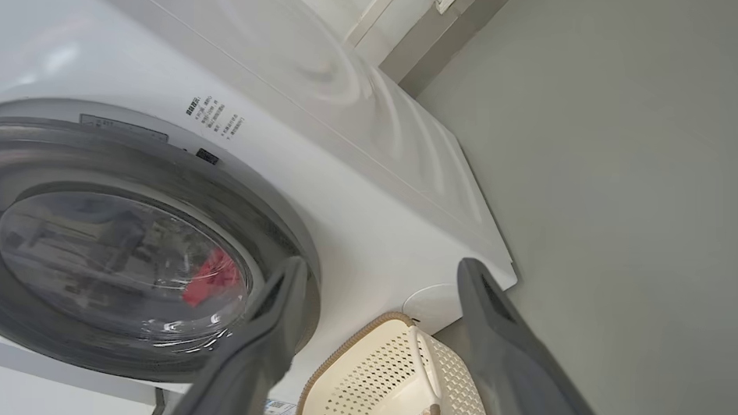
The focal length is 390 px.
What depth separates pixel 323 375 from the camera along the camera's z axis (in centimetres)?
63.1

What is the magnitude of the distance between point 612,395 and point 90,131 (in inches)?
22.51

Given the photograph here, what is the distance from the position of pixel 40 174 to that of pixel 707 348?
26.10 inches

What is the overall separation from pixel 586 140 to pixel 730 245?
256 mm

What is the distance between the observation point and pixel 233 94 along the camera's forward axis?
1.121ft

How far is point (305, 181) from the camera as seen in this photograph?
1.328 ft

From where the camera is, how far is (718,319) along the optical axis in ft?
1.209

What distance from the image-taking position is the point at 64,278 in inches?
20.44

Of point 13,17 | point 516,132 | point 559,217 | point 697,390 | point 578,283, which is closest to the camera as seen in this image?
point 13,17

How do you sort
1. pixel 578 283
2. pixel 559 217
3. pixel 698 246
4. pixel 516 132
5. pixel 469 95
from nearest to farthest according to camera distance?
pixel 698 246 < pixel 578 283 < pixel 559 217 < pixel 516 132 < pixel 469 95

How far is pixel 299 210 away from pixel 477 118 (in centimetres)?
56.0

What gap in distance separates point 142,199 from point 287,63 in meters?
0.217

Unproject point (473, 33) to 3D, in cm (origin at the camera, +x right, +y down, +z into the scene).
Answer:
(27.9, -46.1, 101.2)

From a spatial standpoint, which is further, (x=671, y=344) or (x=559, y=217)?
(x=559, y=217)

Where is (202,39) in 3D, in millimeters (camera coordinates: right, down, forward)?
(-152, -154, 349)

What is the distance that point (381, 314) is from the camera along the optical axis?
0.573 m

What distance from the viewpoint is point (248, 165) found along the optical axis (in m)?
0.396

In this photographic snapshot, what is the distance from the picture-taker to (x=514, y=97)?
2.572 feet

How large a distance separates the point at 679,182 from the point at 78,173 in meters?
0.656

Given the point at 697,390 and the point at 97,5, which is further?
the point at 697,390

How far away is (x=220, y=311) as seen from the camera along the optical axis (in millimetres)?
578

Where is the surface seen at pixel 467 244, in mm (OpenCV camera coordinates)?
(128, 47, 492)

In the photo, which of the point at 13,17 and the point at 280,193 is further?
the point at 280,193
